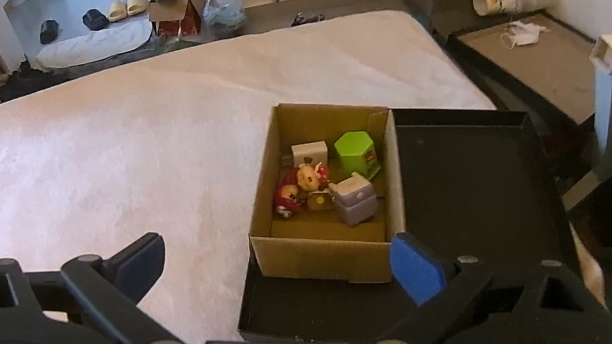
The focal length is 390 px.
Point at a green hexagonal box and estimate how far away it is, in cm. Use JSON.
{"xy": [357, 152], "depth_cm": 44.8}
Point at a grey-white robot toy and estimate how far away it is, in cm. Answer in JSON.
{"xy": [355, 198], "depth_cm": 41.7}
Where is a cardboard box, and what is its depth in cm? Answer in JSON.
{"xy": [321, 255], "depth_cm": 34.4}
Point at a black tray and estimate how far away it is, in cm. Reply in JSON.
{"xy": [477, 183], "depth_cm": 46.4}
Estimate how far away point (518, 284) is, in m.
0.076
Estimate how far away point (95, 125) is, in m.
0.629
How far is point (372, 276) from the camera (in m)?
0.361
